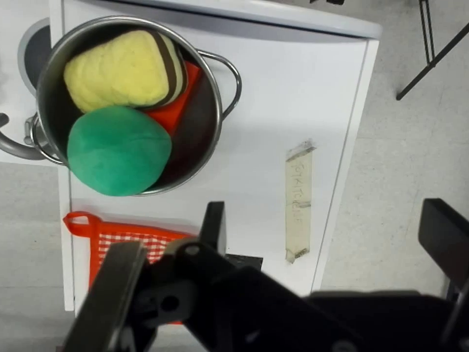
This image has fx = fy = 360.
Input: If each object's y is its pixel distance from the top edge of the image, which is farther from zero, the green ball or the yellow plush?
(1) the yellow plush (2) the green ball
Output: 2
Input: Suppose the picture is drawn on a screen starting at its bottom row. Which shows up first, the green ball or the yellow plush?
(1) the yellow plush (2) the green ball
Output: 2
Input: Taking x to grow rightward, would the offset dx = x_centre - x_object for the yellow plush be negative or positive?
(1) negative (2) positive
Output: 2
